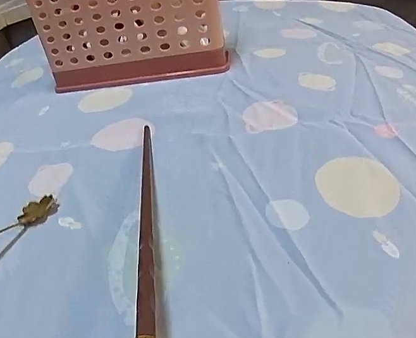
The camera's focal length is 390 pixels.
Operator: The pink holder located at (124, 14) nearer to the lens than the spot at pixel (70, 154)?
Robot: Nope.
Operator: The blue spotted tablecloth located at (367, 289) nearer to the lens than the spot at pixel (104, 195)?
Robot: Yep.
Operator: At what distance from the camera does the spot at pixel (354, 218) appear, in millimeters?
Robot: 202
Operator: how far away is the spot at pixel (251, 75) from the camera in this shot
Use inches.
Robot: 14.4
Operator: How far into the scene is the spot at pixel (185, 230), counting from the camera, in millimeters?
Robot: 205
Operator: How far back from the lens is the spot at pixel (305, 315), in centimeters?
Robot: 15.6
